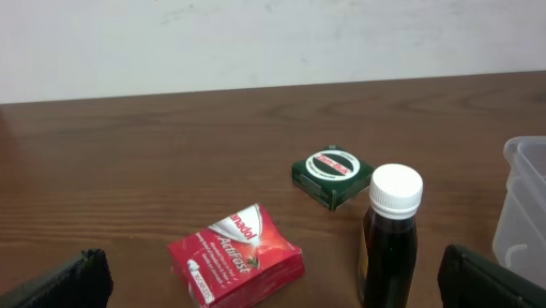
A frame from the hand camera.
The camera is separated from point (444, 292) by 95 millimeters.
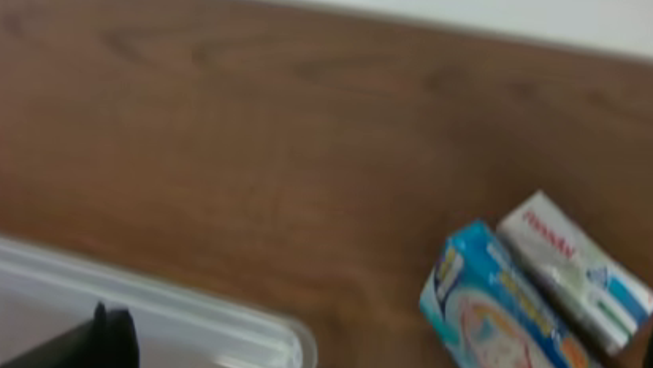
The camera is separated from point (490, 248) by 292 millimeters.
